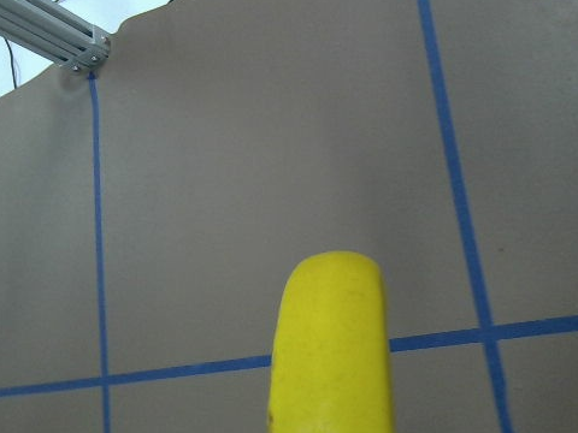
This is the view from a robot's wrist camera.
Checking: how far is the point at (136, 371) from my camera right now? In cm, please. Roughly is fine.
I'd say 55 centimeters.
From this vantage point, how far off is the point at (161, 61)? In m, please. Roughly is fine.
The point at (161, 61) sits about 0.62 meters away.
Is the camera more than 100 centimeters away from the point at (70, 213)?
no
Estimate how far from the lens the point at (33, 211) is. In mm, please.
About 693 millimeters from the camera.
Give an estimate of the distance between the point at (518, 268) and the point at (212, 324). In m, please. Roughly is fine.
Looks like 0.27 meters.
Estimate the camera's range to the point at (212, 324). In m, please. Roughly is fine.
I'd say 0.52 meters.
